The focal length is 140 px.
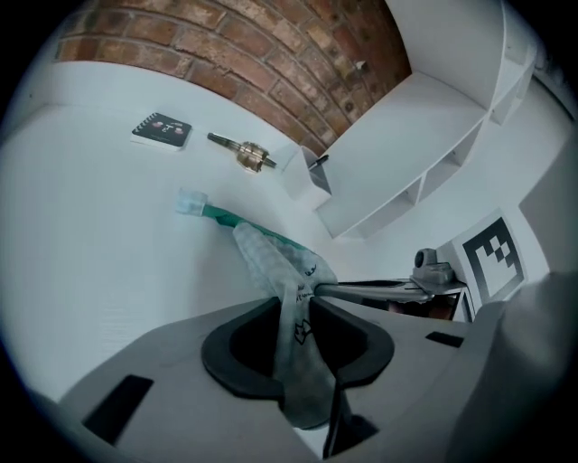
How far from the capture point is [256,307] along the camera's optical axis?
8.0cm

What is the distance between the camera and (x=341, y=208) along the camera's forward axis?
316 mm

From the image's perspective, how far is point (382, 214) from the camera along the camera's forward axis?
0.472m

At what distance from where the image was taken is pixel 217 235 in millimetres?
133

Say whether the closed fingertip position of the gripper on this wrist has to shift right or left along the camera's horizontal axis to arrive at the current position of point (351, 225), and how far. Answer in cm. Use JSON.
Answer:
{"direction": "right", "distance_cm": 12.7}

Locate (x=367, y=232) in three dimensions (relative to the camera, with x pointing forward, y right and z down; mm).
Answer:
(513, 299, 10)

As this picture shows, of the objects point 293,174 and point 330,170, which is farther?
point 330,170

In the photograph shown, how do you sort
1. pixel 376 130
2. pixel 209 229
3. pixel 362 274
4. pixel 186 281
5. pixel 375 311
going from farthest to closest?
pixel 362 274, pixel 376 130, pixel 209 229, pixel 186 281, pixel 375 311

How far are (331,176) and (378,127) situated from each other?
174mm

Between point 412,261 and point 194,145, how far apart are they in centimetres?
84.6

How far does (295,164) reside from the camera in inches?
11.59

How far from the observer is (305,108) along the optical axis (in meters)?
0.308

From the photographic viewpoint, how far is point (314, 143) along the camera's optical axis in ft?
1.386

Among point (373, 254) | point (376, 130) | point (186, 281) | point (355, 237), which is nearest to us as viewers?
point (186, 281)

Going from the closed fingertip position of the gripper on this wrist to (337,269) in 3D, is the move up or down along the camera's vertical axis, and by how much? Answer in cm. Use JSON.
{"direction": "down", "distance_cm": 2.7}

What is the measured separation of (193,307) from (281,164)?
351mm

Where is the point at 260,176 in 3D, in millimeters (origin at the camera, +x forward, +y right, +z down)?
(261, -65, -108)

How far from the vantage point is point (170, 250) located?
0.302ft

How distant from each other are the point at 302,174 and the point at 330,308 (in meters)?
0.263

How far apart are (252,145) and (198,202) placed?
0.519ft

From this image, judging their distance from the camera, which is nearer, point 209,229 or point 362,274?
point 209,229

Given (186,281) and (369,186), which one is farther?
(369,186)

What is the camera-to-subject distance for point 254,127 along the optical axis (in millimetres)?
243

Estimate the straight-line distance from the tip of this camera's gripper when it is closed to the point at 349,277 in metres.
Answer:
0.220

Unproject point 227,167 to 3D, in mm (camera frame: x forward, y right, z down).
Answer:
(203, -110, -104)

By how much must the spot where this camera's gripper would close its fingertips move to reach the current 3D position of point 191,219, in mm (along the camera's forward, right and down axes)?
(10, -112, -65)

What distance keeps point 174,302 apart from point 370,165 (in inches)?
15.22
